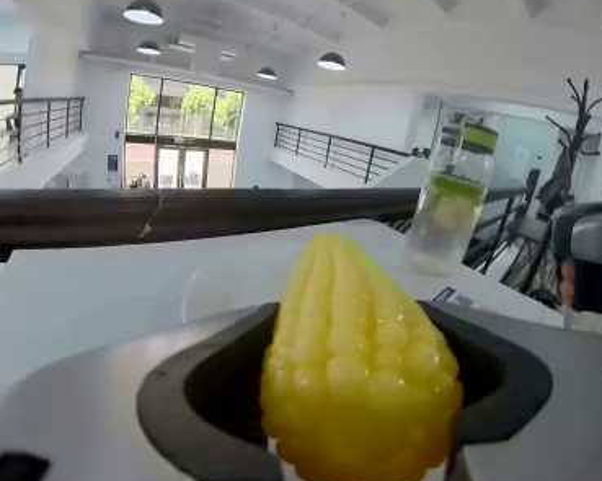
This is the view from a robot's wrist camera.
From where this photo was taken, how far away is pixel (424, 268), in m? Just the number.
0.248
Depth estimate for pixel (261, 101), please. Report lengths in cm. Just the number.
632.8
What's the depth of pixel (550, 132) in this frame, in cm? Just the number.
289.7
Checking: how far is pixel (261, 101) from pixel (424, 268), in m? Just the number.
7.363
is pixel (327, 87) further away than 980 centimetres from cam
no
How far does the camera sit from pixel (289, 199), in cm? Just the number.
40.7
